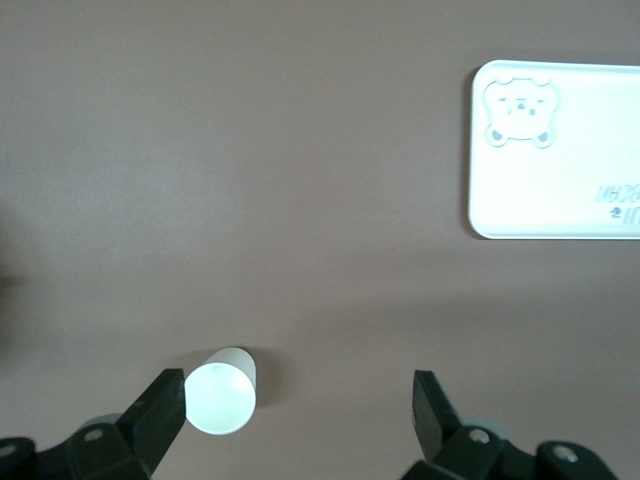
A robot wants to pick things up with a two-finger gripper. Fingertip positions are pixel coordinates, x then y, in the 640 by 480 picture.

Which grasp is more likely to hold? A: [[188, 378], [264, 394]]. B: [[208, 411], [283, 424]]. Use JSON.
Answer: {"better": "A", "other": "finger_hits_object"}

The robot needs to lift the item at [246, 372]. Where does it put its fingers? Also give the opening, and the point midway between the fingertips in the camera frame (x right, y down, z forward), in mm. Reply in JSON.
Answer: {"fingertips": [[189, 387], [267, 385]], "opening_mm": 84, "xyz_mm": [-104, 156, 425]}

